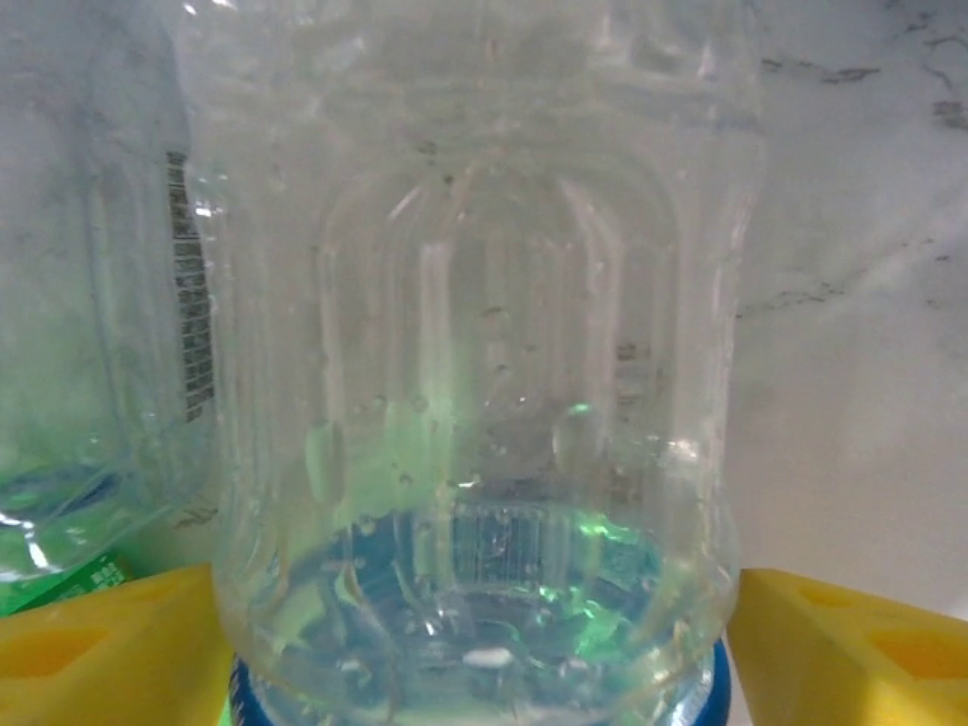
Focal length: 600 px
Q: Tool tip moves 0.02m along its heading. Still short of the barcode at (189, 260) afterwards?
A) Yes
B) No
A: A
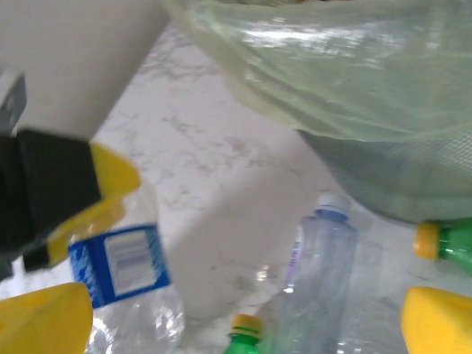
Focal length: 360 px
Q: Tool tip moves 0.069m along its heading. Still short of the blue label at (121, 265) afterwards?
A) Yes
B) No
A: A
